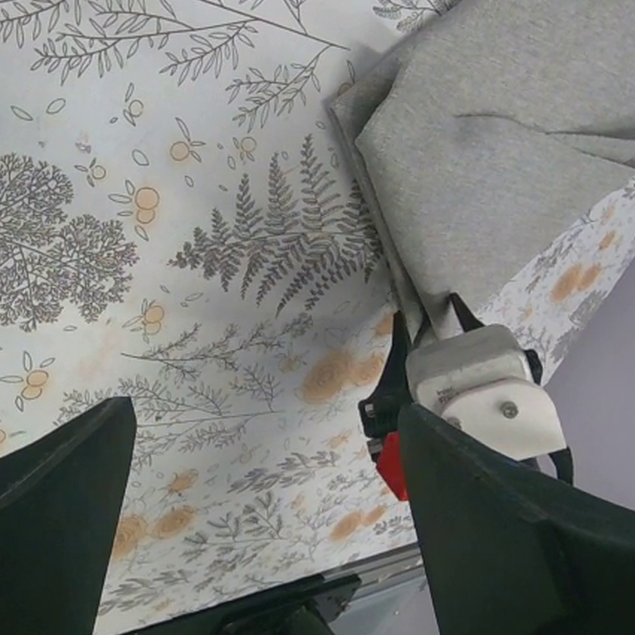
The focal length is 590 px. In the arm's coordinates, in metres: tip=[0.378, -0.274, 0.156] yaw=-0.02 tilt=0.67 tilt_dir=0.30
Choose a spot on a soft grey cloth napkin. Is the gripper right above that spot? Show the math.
Soft grey cloth napkin: at (516, 111)
Where the gripper would land: (66, 221)
Gap right in the image ≈ 0.269 m
Gap up in the image ≈ -0.002 m
Image right, in the arm's axes = (cos(yaw), sin(yaw)) = (cos(-0.02), sin(-0.02)) = (1.000, -0.020)
Image up, in the arm's axes = (-sin(yaw), cos(yaw)) = (0.020, 1.000)
Move = gap right × image right + gap up × image up = 0.269 × (1.000, -0.020) + (-0.002) × (0.020, 1.000) = (0.269, -0.007) m
New position = tip + move = (0.378, -0.274) + (0.269, -0.007) = (0.647, -0.281) m
Distance to move = √(0.269² + (-0.007)²) = 0.269 m
Lined up (within 0.02 m)? 0.269 ≥ 0.02, so no
